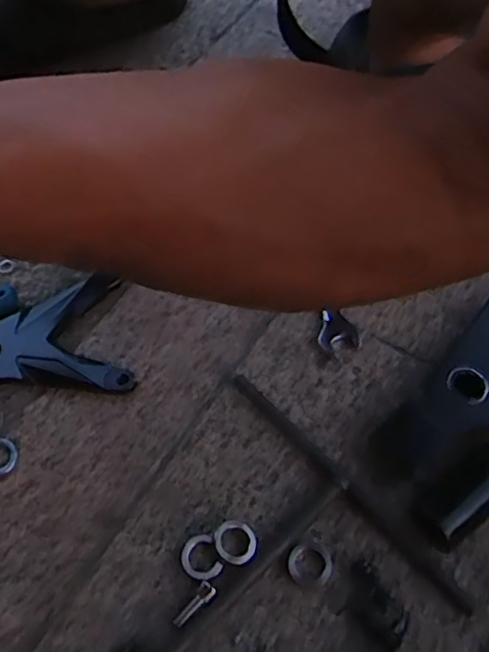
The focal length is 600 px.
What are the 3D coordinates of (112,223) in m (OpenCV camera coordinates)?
(-0.043, -0.033, 0.194)

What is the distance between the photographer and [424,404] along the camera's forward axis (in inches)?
14.58

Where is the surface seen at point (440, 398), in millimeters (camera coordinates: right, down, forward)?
(118, 44, 366)

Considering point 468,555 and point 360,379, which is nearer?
point 468,555

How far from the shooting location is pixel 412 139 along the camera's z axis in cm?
17.1

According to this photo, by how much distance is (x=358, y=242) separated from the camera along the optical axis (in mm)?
180

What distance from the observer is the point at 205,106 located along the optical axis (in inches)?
7.56

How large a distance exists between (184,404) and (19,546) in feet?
0.415

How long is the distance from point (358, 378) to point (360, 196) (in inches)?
8.66

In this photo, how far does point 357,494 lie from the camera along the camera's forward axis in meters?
0.347

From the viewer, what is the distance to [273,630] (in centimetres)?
31.2

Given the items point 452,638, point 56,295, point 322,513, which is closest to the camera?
point 452,638

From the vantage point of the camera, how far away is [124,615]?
31.5cm

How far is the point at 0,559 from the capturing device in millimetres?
334

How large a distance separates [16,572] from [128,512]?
0.070 m

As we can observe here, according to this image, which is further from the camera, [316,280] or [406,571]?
[406,571]

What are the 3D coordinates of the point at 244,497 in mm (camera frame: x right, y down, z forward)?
(0, 100, 349)

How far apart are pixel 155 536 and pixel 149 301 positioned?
0.528ft

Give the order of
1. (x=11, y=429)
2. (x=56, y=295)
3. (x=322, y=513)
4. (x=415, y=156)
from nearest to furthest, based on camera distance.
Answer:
1. (x=415, y=156)
2. (x=322, y=513)
3. (x=11, y=429)
4. (x=56, y=295)

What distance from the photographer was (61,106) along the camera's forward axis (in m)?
0.199

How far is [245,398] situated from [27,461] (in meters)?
0.140

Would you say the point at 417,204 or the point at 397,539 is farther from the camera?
the point at 397,539

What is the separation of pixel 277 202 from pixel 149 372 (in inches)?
9.10
